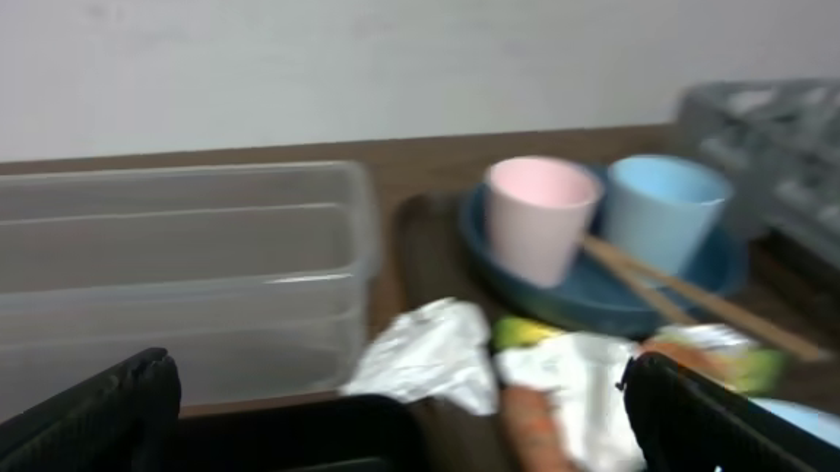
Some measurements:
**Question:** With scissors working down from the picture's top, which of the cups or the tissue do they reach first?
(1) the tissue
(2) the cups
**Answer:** 2

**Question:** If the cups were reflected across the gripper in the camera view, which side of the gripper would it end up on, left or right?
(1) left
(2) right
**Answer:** 1

